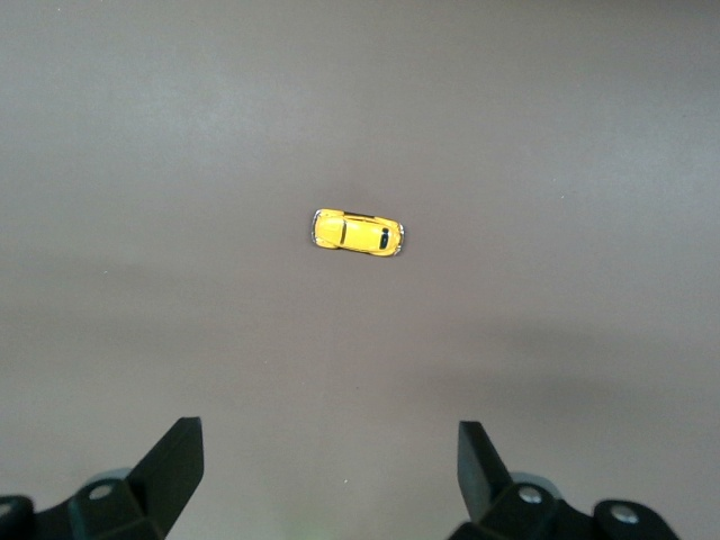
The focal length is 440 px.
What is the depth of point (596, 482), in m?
0.598
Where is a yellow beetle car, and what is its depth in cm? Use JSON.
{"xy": [339, 230], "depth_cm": 52.3}
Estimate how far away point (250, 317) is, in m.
0.581
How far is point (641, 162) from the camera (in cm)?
52.7
